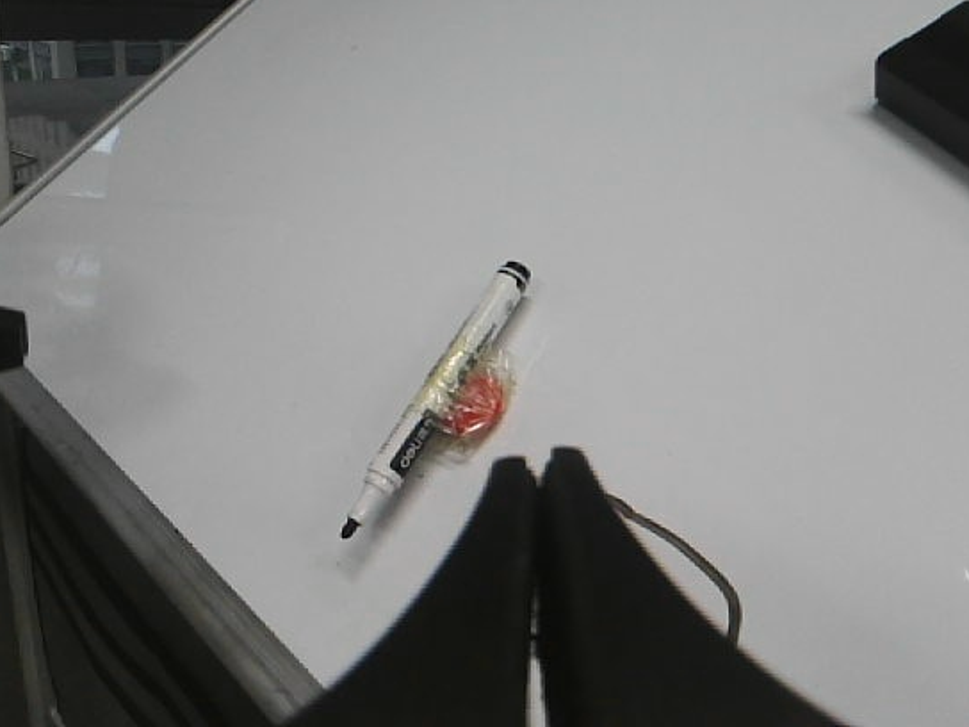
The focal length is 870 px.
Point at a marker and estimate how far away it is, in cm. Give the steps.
Pixel: (396, 458)
Edges: (343, 537), (522, 264)
Size in the image = sqrt((522 - 343)**2 + (537 - 264)**2) = 326 px
Real size ~ 13.8 cm
Distance = focal length * real size / size in the image = 870 * 13.8 / 326 = 36.8 cm
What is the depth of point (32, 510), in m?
0.691
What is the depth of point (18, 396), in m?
0.507
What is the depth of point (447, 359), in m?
0.370
